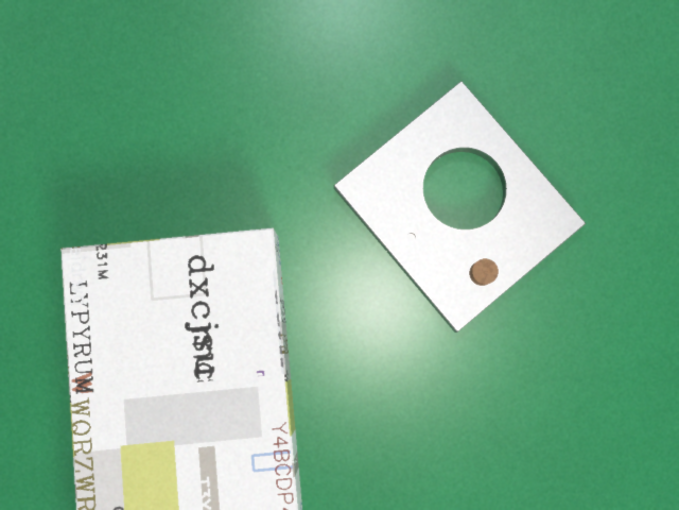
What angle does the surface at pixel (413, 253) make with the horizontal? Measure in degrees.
0
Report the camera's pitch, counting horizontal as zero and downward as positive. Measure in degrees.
84
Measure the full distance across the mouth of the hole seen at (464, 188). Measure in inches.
1.6
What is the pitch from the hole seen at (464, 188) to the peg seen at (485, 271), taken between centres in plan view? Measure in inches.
1.6
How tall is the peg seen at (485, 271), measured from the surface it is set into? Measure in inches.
0.4
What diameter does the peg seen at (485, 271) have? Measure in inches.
0.5
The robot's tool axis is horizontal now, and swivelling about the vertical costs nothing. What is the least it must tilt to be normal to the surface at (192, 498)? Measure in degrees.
90
